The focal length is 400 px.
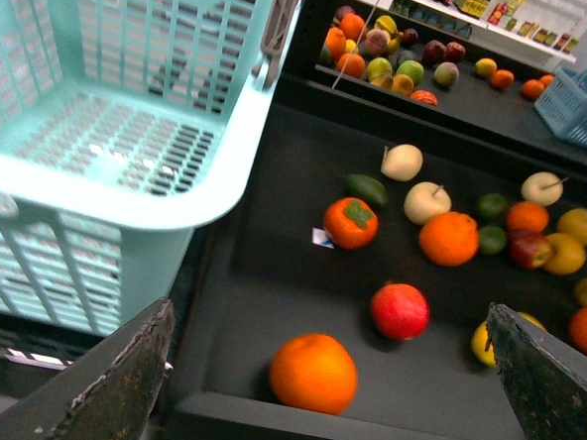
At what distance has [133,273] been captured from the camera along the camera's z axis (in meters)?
0.221

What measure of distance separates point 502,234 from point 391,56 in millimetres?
807

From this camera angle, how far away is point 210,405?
0.359 meters

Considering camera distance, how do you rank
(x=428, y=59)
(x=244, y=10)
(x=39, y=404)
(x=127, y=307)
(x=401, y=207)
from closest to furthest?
(x=39, y=404) < (x=127, y=307) < (x=244, y=10) < (x=401, y=207) < (x=428, y=59)

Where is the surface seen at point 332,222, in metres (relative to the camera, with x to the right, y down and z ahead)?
(0.064, 0.004, 0.645)

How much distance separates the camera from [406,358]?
0.559 metres

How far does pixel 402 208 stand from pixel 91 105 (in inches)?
22.70

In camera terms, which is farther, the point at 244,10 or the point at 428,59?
the point at 428,59

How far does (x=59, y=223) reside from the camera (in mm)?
184

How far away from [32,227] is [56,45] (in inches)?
12.16

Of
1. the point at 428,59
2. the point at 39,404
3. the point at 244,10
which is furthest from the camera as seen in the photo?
the point at 428,59

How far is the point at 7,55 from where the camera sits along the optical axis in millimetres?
352

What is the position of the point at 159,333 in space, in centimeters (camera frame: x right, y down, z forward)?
(-3.1, 2.6, 8.9)

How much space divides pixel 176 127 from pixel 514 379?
1.435ft

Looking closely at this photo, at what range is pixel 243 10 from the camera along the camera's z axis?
0.392m

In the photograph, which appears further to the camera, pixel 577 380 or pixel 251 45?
pixel 251 45

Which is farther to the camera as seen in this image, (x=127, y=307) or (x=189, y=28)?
(x=189, y=28)

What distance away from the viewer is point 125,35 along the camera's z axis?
411 millimetres

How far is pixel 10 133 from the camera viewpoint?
36.6 centimetres

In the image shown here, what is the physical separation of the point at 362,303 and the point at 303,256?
0.116 metres

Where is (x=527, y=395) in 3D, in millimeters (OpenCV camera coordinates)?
(51, 38, 84)

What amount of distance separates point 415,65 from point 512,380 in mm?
1233

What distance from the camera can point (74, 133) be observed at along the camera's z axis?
1.310ft
